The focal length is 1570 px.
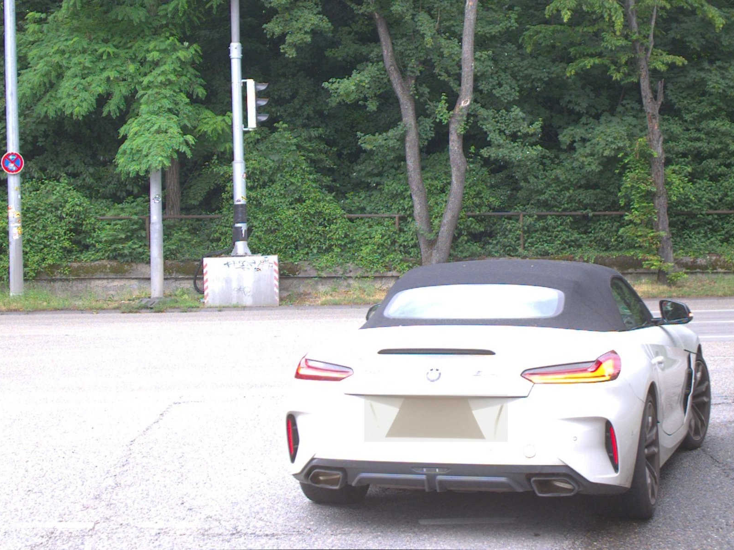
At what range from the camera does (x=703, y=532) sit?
801 centimetres

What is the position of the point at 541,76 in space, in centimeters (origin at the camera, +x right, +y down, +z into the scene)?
(355, -402, 3210)

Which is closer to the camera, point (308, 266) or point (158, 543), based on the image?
point (158, 543)

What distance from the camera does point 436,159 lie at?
1314 inches

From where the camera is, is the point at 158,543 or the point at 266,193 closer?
the point at 158,543

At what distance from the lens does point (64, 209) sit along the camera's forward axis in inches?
1238

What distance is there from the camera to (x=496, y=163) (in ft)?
106

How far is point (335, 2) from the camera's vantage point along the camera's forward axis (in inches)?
1233

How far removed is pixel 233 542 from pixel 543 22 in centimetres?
2858

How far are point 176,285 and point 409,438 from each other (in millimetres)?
23325

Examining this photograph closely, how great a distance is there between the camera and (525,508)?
7191 mm

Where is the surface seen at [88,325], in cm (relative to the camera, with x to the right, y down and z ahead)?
(-463, 83, 2605)

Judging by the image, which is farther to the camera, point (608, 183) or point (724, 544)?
point (608, 183)

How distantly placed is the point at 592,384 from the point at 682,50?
86.3 ft

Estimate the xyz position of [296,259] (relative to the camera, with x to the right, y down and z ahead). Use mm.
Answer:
(-1410, -308, 31500)

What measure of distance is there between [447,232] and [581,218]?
2973mm

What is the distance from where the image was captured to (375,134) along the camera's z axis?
116ft

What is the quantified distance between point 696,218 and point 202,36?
11.8 metres

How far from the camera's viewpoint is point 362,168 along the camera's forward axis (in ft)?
115

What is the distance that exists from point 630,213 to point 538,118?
8.82 feet

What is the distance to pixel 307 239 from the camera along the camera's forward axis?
31625 millimetres
